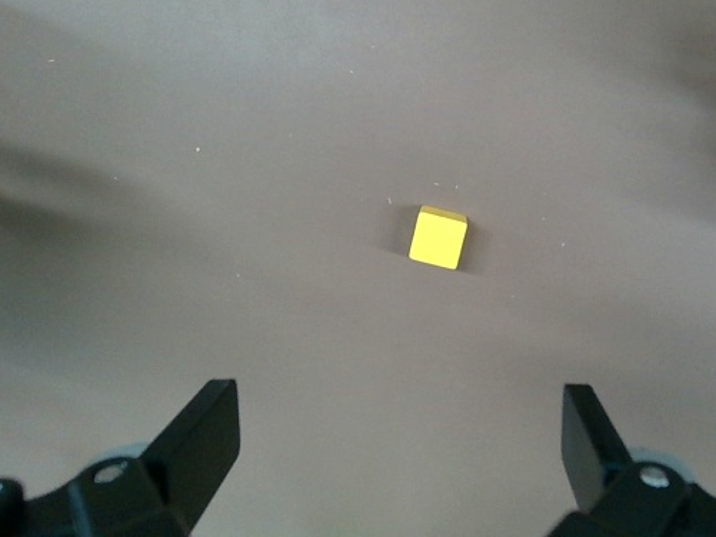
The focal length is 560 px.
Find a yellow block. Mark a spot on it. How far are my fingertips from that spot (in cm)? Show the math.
Where the fingertips would meet: at (405, 397), depth ≈ 16.4 cm
Yellow block: at (440, 230), depth ≈ 55.4 cm
Forward = object depth − fingertip depth = 55.4 − 16.4 = 39.0 cm
Right of the fingertips ≈ 0.9 cm
Down from the fingertips ≈ -2.6 cm
Straight-line distance = √(forward² + right² + down²) = √(39.0² + 0.9² + (-2.6)²) = 39.1 cm
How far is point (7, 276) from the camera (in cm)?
63.4
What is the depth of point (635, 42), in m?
0.56
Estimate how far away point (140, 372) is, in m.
0.64
